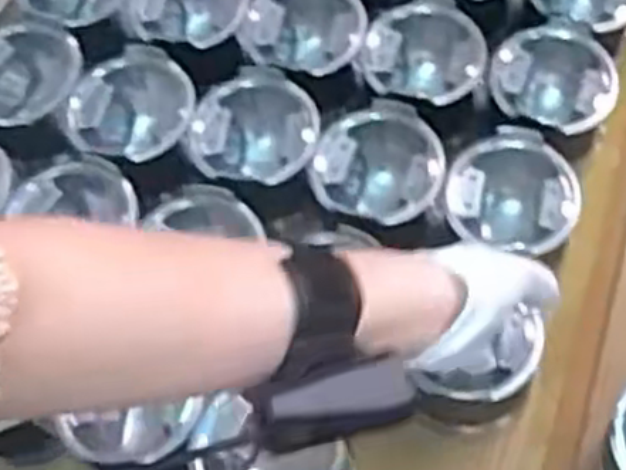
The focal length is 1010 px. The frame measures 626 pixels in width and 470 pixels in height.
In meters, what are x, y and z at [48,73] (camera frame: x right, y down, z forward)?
(-0.216, -0.134, 0.867)

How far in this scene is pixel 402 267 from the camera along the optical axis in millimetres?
518

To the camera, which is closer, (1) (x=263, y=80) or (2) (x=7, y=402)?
(2) (x=7, y=402)

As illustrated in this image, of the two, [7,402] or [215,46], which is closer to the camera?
[7,402]

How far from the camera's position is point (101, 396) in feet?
1.448

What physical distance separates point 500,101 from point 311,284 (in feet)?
1.080

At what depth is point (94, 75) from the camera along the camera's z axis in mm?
798

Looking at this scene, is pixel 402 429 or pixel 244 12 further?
pixel 244 12

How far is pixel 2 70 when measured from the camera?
85.7cm

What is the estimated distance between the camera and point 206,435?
678 millimetres

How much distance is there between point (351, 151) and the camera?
0.755 metres

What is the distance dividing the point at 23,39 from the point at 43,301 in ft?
1.652

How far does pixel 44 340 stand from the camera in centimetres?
41.1

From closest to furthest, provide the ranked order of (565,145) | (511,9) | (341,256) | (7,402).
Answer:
(7,402) → (341,256) → (565,145) → (511,9)

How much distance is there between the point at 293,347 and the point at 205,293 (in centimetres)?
5.1

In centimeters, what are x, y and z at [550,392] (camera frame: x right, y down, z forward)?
(18.3, 12.3, 76.6)

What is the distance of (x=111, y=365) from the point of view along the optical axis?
43.2 centimetres

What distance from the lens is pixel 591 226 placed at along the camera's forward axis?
803 mm

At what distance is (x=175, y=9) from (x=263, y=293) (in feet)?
1.599

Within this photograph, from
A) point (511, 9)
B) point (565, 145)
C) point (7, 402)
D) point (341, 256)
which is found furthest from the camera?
point (511, 9)

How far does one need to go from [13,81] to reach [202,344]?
1.629 feet

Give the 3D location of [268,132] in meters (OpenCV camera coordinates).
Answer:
(-0.034, -0.082, 0.819)

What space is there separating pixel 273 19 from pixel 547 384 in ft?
1.204
